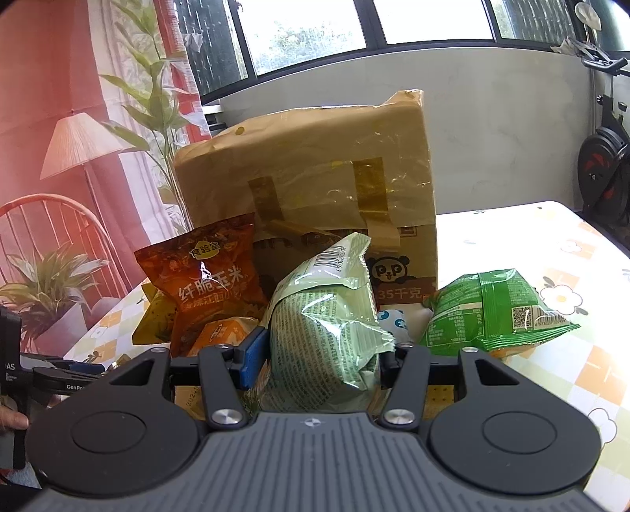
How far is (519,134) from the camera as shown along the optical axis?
118.4cm

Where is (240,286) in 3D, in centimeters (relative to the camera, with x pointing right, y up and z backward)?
(-7.4, -2.5, -29.4)

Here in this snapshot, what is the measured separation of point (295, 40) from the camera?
1.309 m

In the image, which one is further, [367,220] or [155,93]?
[155,93]

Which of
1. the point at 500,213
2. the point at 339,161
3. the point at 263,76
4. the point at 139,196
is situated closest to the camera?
the point at 339,161

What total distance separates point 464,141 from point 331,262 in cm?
152.6

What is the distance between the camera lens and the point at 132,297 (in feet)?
1.720

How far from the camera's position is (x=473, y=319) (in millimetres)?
189

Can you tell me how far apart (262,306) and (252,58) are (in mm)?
1661

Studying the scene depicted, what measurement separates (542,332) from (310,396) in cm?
17.0

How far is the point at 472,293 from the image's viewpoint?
0.202 meters

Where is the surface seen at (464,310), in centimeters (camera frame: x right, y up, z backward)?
(11.3, -3.6, -19.7)

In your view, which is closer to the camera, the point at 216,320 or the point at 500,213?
the point at 216,320

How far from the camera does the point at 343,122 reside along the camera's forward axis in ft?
0.790

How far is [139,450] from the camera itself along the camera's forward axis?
4.0 cm

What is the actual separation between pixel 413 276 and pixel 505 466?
276mm

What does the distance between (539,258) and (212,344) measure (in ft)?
1.353

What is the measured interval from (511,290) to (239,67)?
71.96 inches

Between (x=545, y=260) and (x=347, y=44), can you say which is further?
(x=347, y=44)

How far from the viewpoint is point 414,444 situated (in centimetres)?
4.7

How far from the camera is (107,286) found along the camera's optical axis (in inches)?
21.12

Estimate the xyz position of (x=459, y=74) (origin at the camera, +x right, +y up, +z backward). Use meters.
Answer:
(0.739, 0.947, -1.122)

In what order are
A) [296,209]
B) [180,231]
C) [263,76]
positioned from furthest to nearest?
[263,76], [180,231], [296,209]
